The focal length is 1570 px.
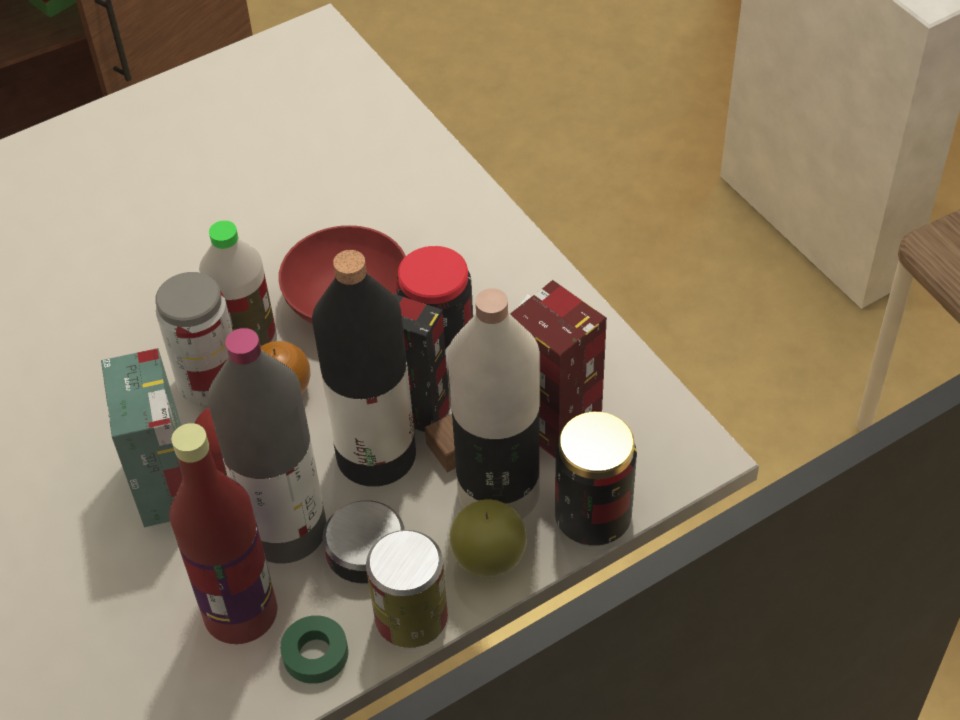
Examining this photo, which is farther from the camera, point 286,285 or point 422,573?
point 286,285

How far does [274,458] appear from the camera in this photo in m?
1.496

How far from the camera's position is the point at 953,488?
1.245 m

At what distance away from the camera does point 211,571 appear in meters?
1.471

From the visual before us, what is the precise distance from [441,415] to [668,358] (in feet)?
3.931

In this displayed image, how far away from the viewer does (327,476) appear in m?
1.705

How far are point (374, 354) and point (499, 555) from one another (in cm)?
23.9

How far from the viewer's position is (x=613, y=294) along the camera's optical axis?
2.969m

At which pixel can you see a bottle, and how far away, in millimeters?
(240,281), 1710 millimeters

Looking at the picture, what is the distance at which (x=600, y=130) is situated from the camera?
3.253 meters

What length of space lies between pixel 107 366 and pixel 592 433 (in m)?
0.497

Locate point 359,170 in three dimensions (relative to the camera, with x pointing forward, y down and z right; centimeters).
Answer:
(200.3, -24.2, -15.4)

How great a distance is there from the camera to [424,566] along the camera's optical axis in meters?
1.502

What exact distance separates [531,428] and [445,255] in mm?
291

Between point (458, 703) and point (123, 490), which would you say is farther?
point (123, 490)

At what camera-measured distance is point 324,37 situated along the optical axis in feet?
7.119

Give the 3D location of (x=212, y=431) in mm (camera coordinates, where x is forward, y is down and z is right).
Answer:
(1665, 76, -284)

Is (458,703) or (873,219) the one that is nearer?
(458,703)
